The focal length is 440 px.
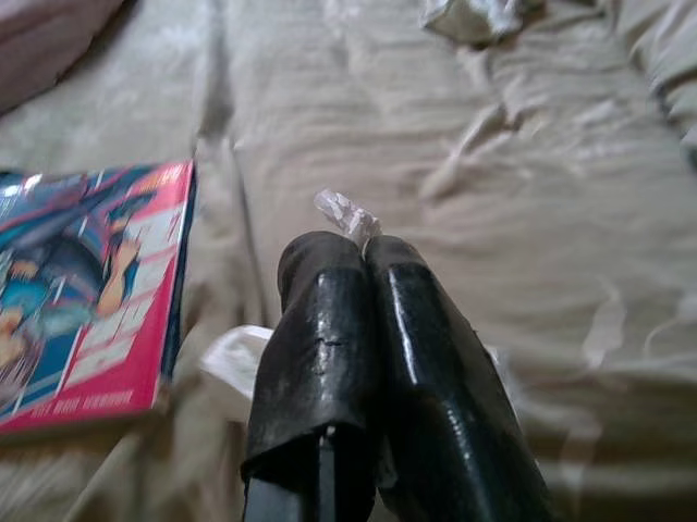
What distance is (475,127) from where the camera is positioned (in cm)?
43.7

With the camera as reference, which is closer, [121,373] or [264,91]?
[121,373]

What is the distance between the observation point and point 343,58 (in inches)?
20.76

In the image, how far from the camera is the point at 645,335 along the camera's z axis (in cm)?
27.5

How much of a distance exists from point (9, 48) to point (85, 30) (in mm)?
102

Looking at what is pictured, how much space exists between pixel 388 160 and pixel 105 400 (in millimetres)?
287

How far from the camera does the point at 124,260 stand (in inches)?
11.25

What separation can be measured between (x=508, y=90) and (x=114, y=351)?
471 millimetres

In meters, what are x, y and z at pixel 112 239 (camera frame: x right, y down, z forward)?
(-0.163, -0.014, 0.299)

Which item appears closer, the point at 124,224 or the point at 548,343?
the point at 548,343

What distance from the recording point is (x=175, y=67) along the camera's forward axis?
1.603ft

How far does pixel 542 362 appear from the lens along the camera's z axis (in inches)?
10.36

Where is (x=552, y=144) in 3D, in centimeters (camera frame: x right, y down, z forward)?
(20.0, -11.4, 42.5)

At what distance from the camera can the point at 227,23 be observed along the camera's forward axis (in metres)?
0.574

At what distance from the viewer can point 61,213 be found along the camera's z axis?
318mm

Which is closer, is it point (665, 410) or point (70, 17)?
point (665, 410)

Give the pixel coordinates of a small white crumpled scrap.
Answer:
(346, 212)

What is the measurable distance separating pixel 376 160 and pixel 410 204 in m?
0.065
